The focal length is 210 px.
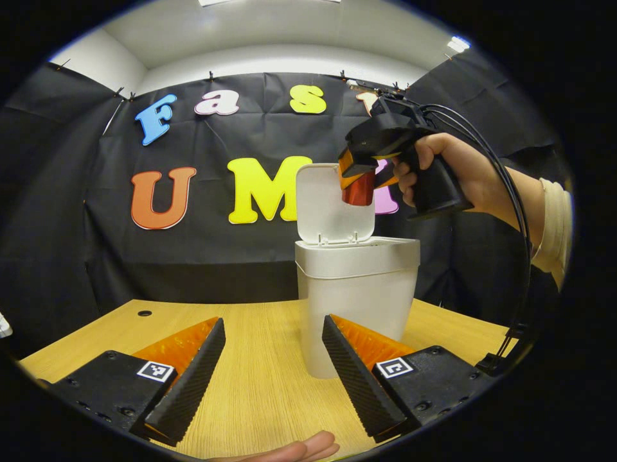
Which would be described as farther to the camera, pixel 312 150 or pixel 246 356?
pixel 312 150

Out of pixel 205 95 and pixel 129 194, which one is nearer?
pixel 129 194

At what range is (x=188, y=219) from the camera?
2.188 feet

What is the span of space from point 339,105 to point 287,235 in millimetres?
839

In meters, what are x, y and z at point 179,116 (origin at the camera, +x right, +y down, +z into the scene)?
(-0.559, -0.620, 0.671)

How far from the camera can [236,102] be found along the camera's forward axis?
0.77 metres

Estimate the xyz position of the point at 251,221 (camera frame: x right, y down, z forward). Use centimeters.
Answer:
(-21.0, -4.1, 74.2)

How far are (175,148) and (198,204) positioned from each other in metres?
0.32

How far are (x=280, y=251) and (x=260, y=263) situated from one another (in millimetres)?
91

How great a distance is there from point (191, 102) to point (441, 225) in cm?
139.9

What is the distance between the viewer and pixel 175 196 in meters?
0.65

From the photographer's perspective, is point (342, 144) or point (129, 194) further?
point (342, 144)

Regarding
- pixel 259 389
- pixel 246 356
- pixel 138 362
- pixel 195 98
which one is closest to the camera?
pixel 138 362

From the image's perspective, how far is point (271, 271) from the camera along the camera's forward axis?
0.74 m

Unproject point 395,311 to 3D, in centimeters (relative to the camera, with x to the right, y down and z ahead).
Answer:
(14.7, 14.4, 29.1)

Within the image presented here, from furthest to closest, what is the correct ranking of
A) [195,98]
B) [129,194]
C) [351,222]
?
[195,98] > [129,194] > [351,222]

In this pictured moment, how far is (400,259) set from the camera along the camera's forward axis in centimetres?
28.3

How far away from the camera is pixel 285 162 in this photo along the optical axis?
807mm

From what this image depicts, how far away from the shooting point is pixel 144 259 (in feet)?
1.93

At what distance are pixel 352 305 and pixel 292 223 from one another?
1.808 ft

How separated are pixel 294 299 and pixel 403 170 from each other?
681mm

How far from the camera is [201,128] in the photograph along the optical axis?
0.71 m

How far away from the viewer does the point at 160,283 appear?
603 millimetres
